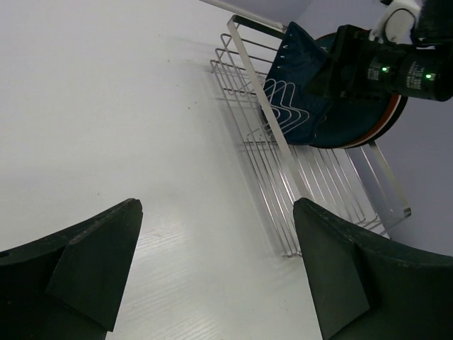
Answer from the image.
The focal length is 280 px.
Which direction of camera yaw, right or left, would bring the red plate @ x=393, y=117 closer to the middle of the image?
right
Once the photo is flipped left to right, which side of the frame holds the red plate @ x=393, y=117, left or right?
left
